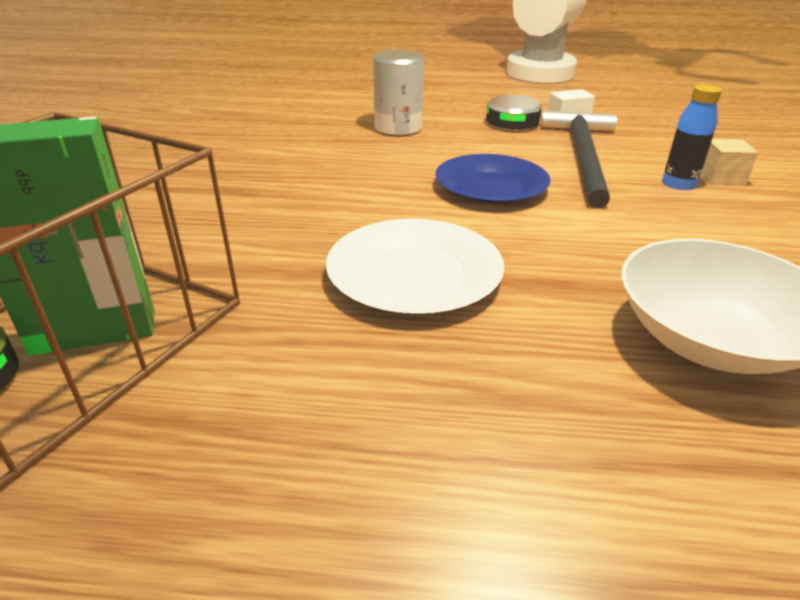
- From where this photo was taken, how far away is the block seen at (571, 101) in cm?
- The depth is 93.3 cm.
- When you look at this picture and think about how far things are from the camera, which would you say is nearer, pixel (795, 252) or pixel (702, 27)?
- I'd say pixel (795, 252).
- How much is the distance from the plate seen at (415, 265) to the hammer seen at (585, 147) in cm?
- roughly 35.7 cm
